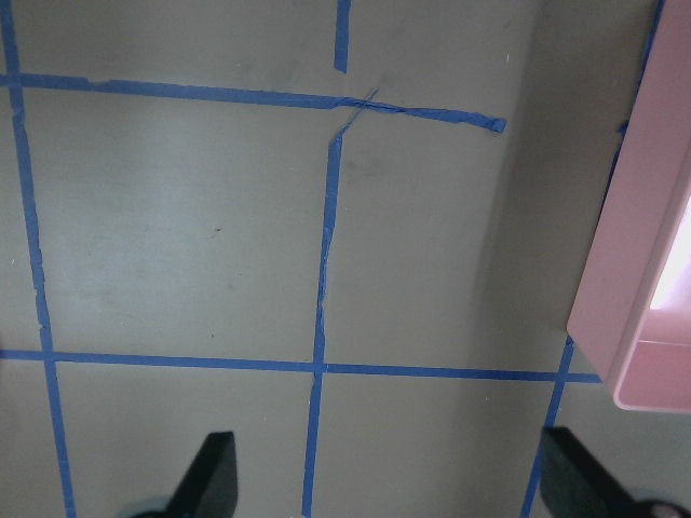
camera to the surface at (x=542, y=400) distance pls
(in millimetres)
497 millimetres
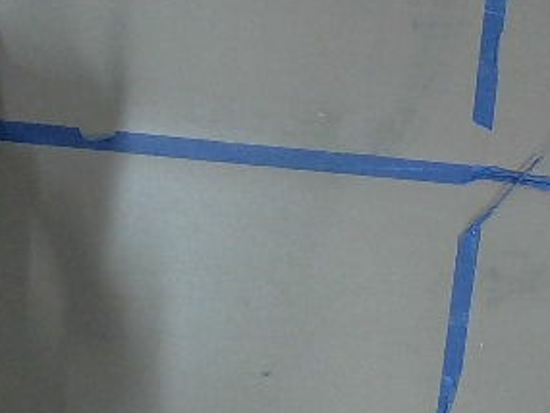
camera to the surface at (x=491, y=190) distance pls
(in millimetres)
421 millimetres
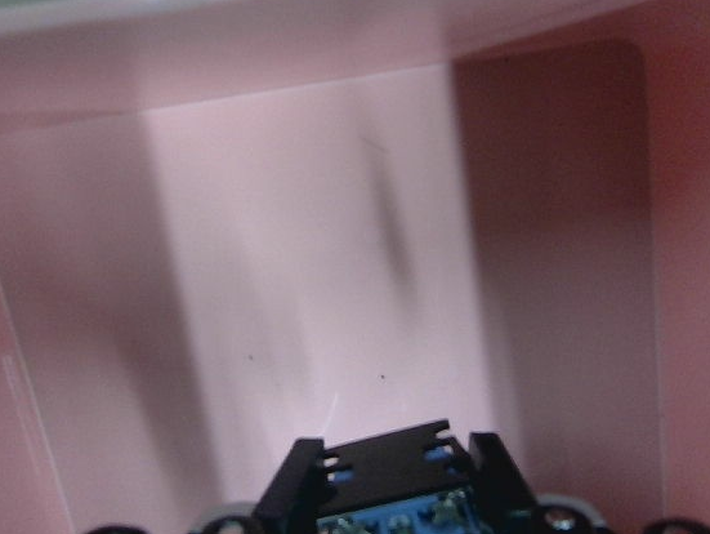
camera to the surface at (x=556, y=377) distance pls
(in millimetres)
216 millimetres
